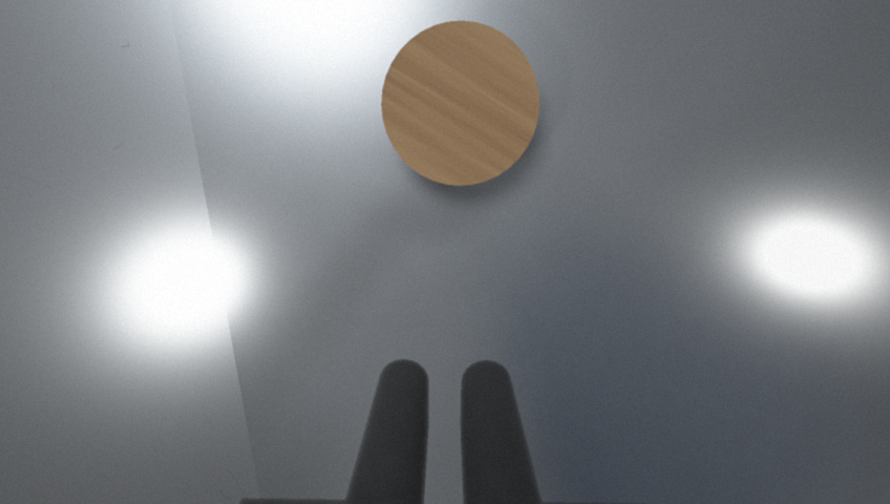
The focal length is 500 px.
**Fingertips to the spot at pixel column 430, row 438, what's the distance?**
Distance is 0.141m.

**Along the direction of approach, how far does the cylinder seen at column 460, row 103 lie ahead of the tips?**
Around 0.095m forward.

**How far above or below the gripper's pointing line does the cylinder seen at column 460, row 103 sit in the in-hand camera?**
Go 0.066m up.

**To center the spot at pixel column 615, row 446 on the gripper's axis, what sideways and vertical motion is required?**
It needs 0.082m right and 0.092m down.

**How far must the end effector move forward until its tips are level with the spot at pixel column 615, row 446?**
0.116m along the approach axis.

**In the approach direction, what's the distance between the fingertips and the spot at pixel column 291, row 349?**
The spot at pixel column 291, row 349: 0.111m.

